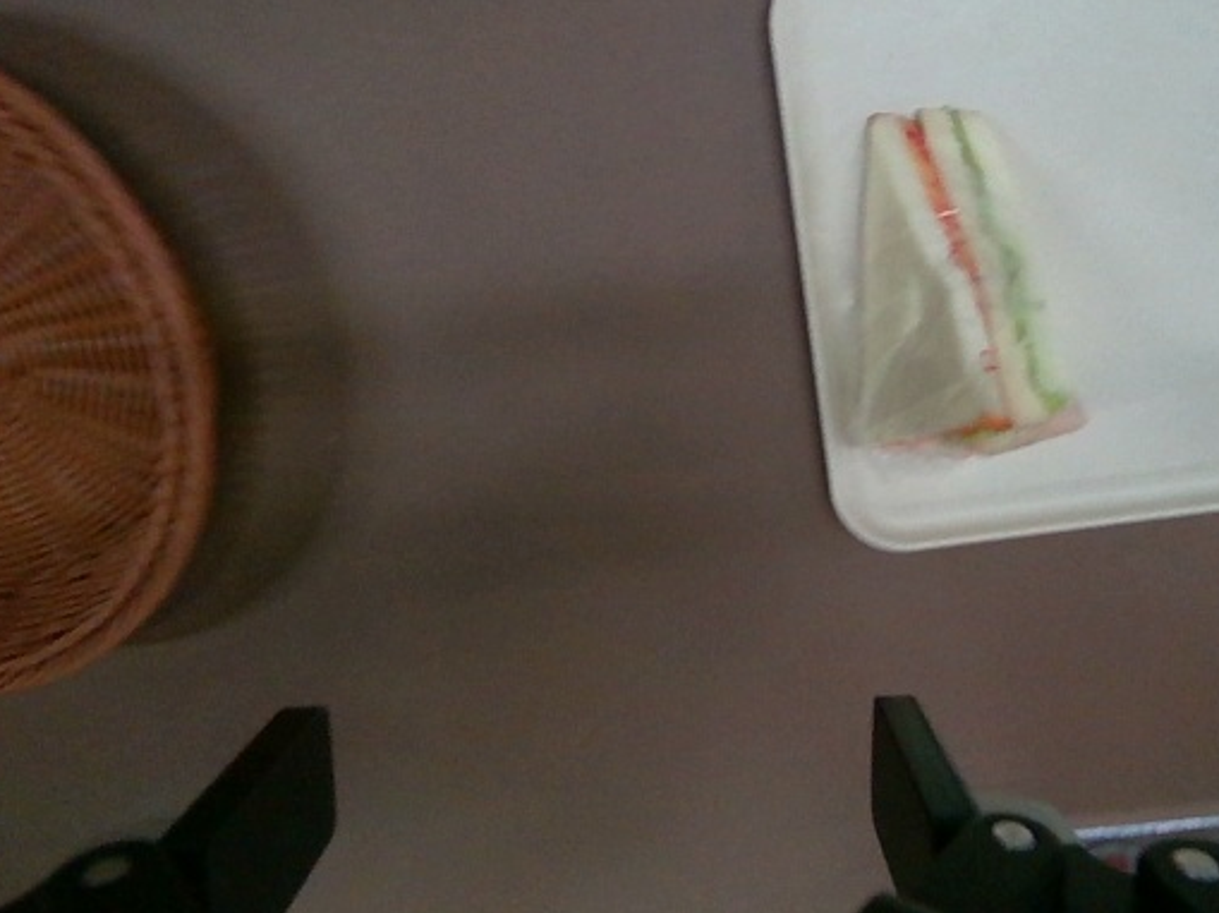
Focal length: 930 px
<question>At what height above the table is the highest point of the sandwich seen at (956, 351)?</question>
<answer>It reaches 3.8 inches.</answer>
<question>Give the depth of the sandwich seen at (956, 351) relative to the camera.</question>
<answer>Its depth is about 13.2 inches.</answer>
